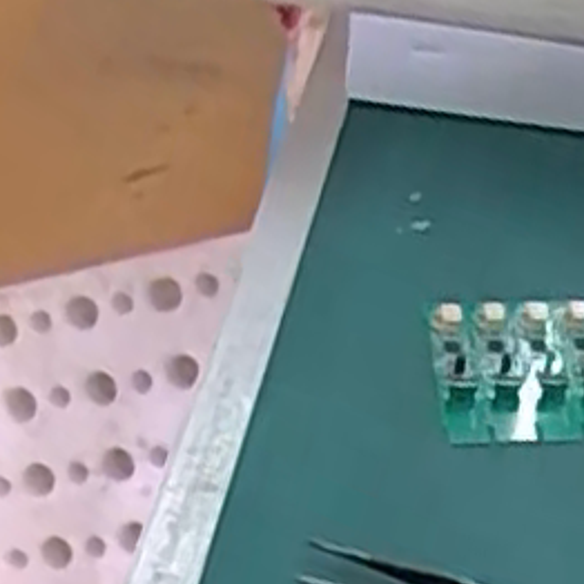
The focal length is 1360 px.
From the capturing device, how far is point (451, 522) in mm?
368

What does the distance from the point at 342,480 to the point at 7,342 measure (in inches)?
28.94

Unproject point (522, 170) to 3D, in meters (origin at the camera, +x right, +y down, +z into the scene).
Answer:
(0.087, -0.046, 0.515)

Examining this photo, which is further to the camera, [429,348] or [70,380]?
[70,380]

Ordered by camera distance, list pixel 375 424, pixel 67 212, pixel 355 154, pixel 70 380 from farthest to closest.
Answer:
pixel 67 212 > pixel 70 380 > pixel 355 154 > pixel 375 424

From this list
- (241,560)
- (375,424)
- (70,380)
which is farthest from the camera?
(70,380)

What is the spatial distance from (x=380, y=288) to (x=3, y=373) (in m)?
0.680

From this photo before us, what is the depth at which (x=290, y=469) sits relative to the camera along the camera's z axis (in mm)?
378

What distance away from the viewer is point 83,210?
1935 mm

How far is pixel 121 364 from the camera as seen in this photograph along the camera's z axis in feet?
3.432

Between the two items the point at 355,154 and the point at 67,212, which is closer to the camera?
the point at 355,154

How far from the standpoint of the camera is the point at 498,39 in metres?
0.493

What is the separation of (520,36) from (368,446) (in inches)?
7.08

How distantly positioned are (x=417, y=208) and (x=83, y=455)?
63.7cm

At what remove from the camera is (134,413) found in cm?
104.5

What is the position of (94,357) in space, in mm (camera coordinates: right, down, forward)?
(-151, 51, 1054)

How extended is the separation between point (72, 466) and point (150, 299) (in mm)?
149

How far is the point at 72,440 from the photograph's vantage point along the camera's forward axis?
1.063 m

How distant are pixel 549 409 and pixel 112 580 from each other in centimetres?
71.4

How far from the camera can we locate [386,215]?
0.475m

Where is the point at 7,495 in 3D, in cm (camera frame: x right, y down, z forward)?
(-22.6, 16.2, 108.4)

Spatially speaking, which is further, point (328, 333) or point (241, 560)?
point (328, 333)

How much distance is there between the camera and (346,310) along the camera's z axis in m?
0.433
